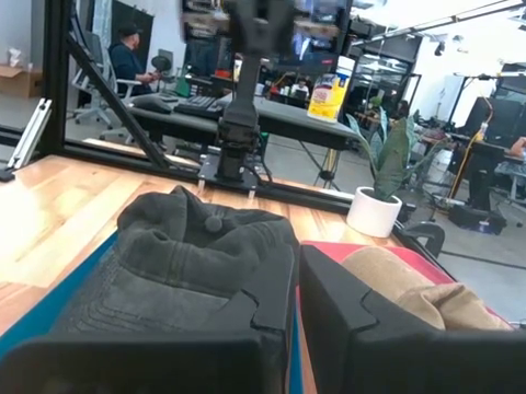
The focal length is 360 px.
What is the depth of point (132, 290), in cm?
23.9
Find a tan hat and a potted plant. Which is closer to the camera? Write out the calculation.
Tan hat: pixel (446, 305), depth ≈ 34.0 cm
Potted plant: pixel (375, 207), depth ≈ 69.4 cm
Depths: 34.0 < 69.4
Closer to the camera: tan hat
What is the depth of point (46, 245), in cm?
42.3
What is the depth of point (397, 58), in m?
4.761
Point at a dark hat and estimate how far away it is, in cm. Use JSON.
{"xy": [129, 290], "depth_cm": 23.8}
